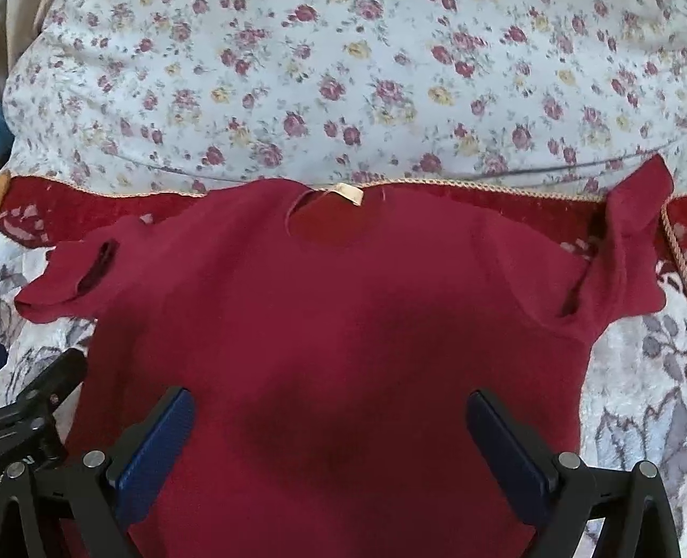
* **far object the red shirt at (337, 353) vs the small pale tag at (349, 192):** the small pale tag
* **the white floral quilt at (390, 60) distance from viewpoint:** 0.304 m
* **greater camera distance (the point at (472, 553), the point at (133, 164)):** the point at (133, 164)
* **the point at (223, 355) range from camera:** 0.202 m
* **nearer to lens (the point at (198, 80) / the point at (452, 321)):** the point at (452, 321)
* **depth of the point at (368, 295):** 0.233 m
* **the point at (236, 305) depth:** 0.232 m
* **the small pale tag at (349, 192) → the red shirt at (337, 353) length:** 0.185 m
